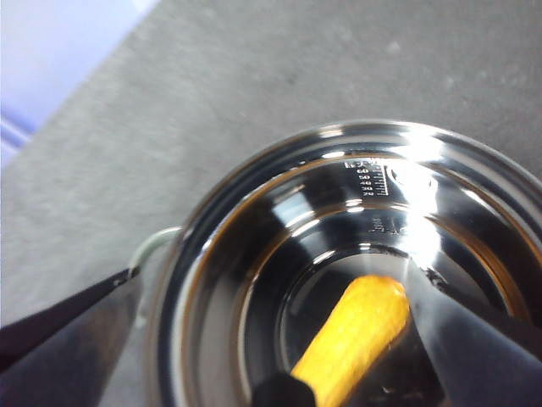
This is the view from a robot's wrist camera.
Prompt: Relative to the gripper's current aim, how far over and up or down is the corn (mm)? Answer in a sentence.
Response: Centering the claw on the corn means moving it 50 millimeters to the right and 88 millimeters down.

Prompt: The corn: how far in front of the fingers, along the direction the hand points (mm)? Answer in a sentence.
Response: The approach depth from the fingertips to the corn is about 72 millimeters.

